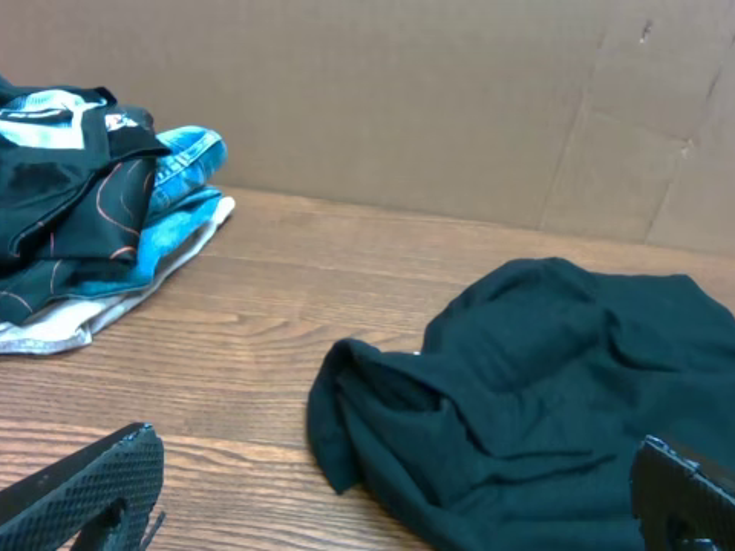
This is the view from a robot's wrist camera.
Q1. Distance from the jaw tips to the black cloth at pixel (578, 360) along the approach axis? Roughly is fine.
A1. I'd say 0.26 m.

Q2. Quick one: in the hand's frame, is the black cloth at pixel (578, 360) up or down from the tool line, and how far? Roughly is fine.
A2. The gripper should go 0.16 m down.

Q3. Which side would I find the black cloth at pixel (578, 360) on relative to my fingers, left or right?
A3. Right.

